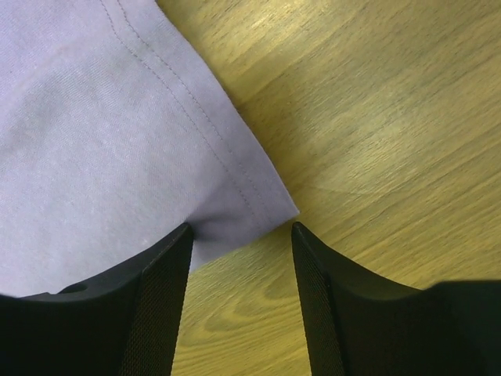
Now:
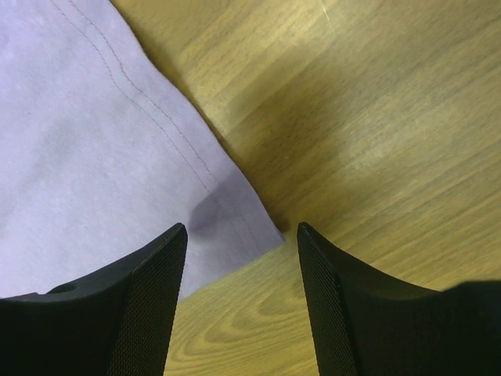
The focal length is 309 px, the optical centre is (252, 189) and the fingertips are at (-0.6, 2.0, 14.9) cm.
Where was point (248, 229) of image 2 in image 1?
[261, 200]
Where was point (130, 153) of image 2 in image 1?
[130, 116]
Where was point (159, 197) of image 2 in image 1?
[161, 167]
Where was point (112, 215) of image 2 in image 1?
[105, 189]
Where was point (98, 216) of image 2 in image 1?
[88, 190]
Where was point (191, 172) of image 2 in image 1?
[199, 137]
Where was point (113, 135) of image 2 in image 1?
[111, 95]
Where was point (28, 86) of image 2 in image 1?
[12, 39]
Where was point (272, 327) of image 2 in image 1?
[277, 312]
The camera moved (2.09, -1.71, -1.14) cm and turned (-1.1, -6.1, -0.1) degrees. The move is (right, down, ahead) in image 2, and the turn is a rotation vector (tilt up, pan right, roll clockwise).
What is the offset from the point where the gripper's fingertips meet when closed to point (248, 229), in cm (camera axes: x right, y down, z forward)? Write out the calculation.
Match in image 1: (261, 200)
Lens distortion: small
Without the rotation = (261, 200) rotated by (1.1, 6.1, 0.1) degrees = (294, 194)
Disparity in x = 294 − 248 = 46 px
Pixels from centre = 294 − 252 = 42 px
Depth = (focal length × move right − pixels from centre × move ahead) ÷ disparity = (309 × 2.09 − 42 × (-1.14)) ÷ 46 = (645.81 − (-47.88)) ÷ 46 = 693.69 ÷ 46 = 15.1 cm
Right of the camera = (x − centre x) × depth ÷ focal length = (248 − 252) × 15.1 ÷ 309 = -0.2 cm
Down from the camera = (y − centre y) × depth ÷ focal length = (229 − 189) × 15.1 ÷ 309 = 2.0 cm
From the fingertips = (right, down, depth) − fingertips = (-0.2, 2.0, 15.1) − (-0.6, 2.0, 14.9) = (0.4, 0.0, 0.2) cm
Is that point where the fingertips would close? yes
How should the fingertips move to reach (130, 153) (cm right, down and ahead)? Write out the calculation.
Match in image 1: (130, 116)
Lens distortion: small
Without the rotation = (130, 116) rotated by (1.1, 6.1, 0.1) degrees = (166, 112)
Disparity in y = 112 − 153 = -41 px
Pixels from centre = 112 − 189 = -77 px
Depth = (focal length × move down − pixels from centre × move ahead) ÷ disparity = (309 × (-1.71) − (-77) × (-1.14)) ÷ (-41) = (-528.39 − 87.78) ÷ (-41) = -616.17 ÷ (-41) = 15.0 cm
Right of the camera = (x − centre x) × depth ÷ focal length = (130 − 252) × 15.0 ÷ 309 = -5.9 cm
Down from the camera = (y − centre y) × depth ÷ focal length = (153 − 189) × 15.0 ÷ 309 = -1.7 cm
From the fingertips = (right, down, depth) − fingertips = (-5.9, -1.7, 15.0) − (-0.6, 2.0, 14.9) = (-5.3, -3.7, 0.1) cm
Is that point where the fingertips would close? no
